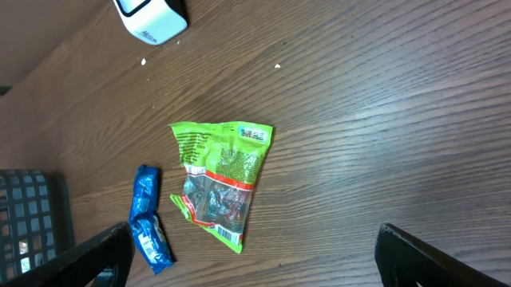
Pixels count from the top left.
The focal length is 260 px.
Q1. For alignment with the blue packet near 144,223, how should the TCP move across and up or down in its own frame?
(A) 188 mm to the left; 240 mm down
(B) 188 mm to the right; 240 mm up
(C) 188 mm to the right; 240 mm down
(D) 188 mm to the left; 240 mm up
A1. A

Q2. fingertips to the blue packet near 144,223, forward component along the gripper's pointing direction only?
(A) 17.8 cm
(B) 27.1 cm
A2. B

